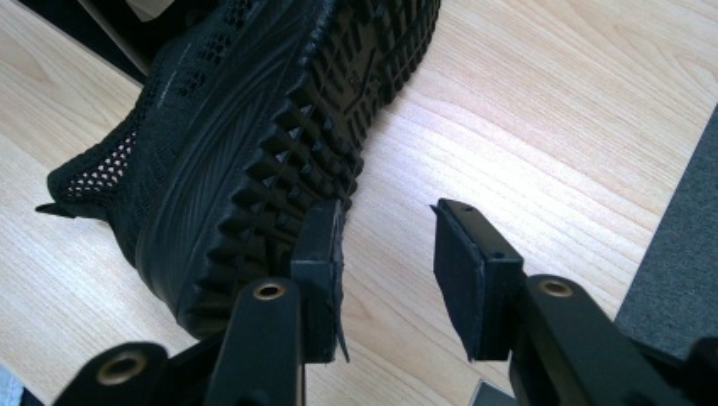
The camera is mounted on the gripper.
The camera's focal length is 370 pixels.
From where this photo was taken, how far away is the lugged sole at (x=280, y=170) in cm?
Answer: 12.1 cm
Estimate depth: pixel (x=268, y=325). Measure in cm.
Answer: 6.0 cm
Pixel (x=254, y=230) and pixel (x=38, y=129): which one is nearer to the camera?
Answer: pixel (x=254, y=230)
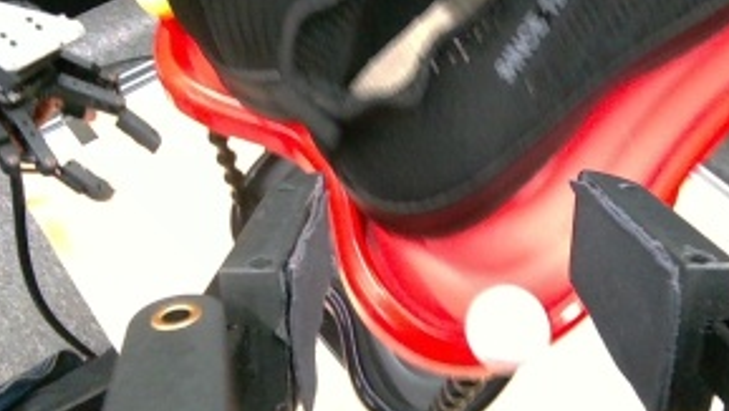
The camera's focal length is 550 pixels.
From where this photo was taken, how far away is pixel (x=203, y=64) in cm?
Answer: 29.7 cm
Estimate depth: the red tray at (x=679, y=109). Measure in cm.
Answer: 22.6 cm
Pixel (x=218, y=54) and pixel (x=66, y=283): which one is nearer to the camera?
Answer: pixel (x=218, y=54)
